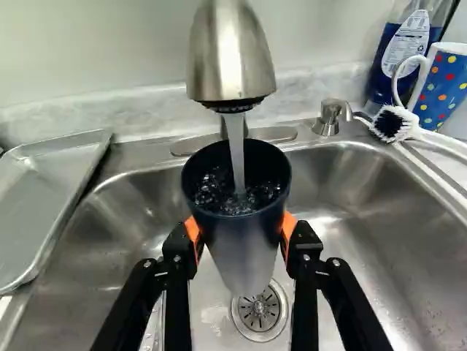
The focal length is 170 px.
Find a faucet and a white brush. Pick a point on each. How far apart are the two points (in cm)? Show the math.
Faucet: at (334, 109), depth ≈ 32.2 cm
White brush: at (395, 124), depth ≈ 29.8 cm
Gap across the image ≈ 10.0 cm
Depth gap = 32.2 − 29.8 = 2.4 cm
Straight-line distance = √(gap across the image² + depth gap²) = √(10.0² + 2.4²) = 10.3 cm
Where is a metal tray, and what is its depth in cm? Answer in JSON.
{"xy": [44, 175], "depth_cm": 33.2}
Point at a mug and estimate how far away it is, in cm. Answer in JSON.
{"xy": [433, 80], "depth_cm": 27.4}
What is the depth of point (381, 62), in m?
0.337
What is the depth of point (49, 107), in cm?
34.3
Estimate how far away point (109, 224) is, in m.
0.306
